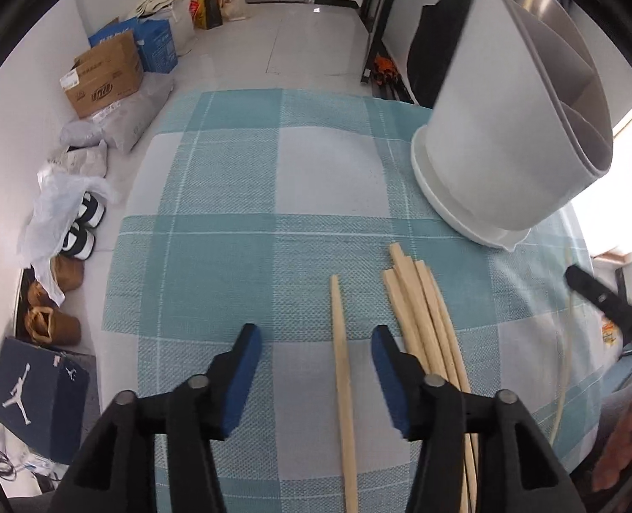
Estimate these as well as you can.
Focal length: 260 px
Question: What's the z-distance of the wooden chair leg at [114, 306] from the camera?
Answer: I don't see the wooden chair leg anywhere in the frame.

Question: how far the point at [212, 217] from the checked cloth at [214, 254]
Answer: Around 0.024 meters

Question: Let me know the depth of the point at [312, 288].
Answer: Around 0.135 meters

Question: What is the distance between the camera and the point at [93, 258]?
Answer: Around 0.524 meters

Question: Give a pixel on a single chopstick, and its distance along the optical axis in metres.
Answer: [342, 380], 0.118 meters

